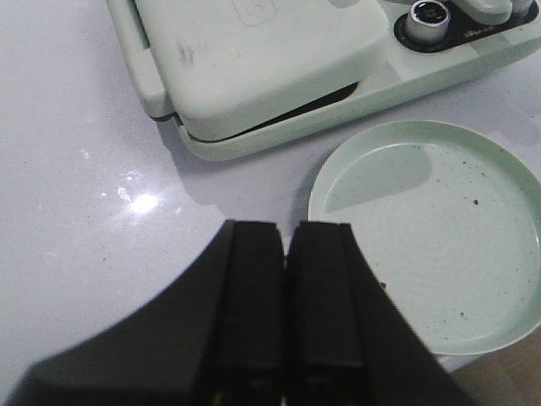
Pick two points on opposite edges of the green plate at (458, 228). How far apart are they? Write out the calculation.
True span ≈ 18.3 cm
Edges: (363, 133), (538, 324)
Span in pixels = √((538 − 363)² + (324 − 133)²) = 259 px
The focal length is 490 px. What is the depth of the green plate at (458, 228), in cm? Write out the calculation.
Distance from the camera = focal length × true span ÷ span in pixels = 490 × 18.3 ÷ 259 = 34.6 cm
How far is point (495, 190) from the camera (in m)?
0.39
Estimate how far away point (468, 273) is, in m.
0.36
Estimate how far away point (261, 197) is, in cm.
39.4
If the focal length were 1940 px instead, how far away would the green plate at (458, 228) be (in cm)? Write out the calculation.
Distance from the camera = focal length × true span ÷ span in pixels = 1940 × 18.3 ÷ 259 = 137.1 cm
